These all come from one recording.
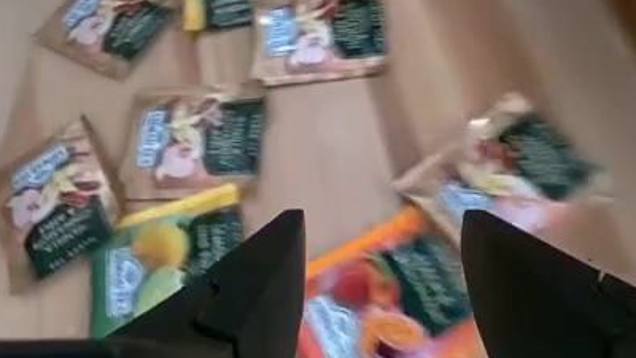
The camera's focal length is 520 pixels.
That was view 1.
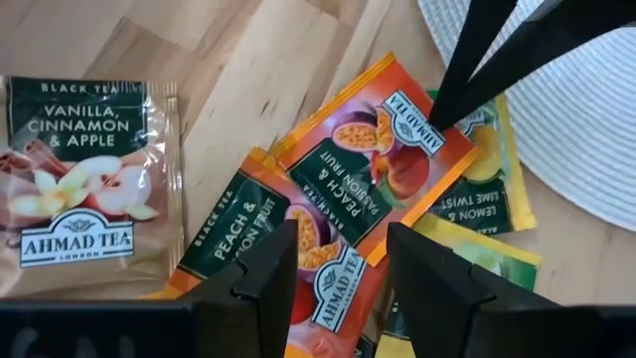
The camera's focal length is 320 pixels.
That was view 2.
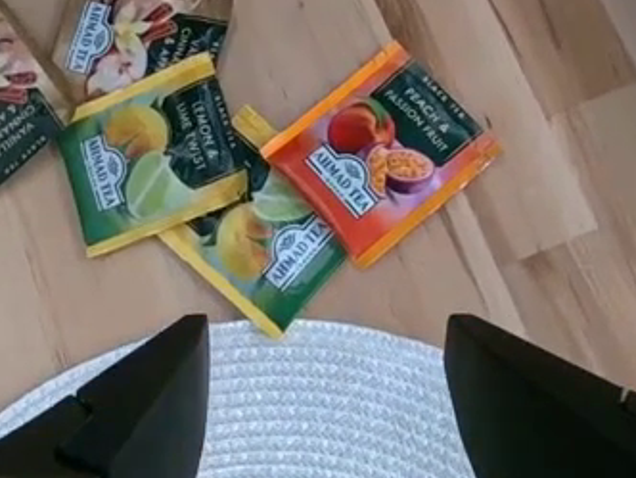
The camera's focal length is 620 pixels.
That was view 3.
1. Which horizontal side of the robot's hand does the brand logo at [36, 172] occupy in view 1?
left
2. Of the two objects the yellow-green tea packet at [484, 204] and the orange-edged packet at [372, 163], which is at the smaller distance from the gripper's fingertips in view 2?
orange-edged packet
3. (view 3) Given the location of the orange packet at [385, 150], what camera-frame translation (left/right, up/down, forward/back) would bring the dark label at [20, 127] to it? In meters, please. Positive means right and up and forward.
+0.155, -0.012, -0.014
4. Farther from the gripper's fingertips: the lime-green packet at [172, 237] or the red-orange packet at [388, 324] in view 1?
lime-green packet
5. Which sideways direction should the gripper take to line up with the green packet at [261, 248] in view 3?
left
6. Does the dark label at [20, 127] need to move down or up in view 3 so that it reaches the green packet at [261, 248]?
down
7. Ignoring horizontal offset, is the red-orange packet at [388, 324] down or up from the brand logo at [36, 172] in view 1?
down
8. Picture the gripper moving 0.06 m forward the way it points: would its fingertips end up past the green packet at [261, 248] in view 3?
no
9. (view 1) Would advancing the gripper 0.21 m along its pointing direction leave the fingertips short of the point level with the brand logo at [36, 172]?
no
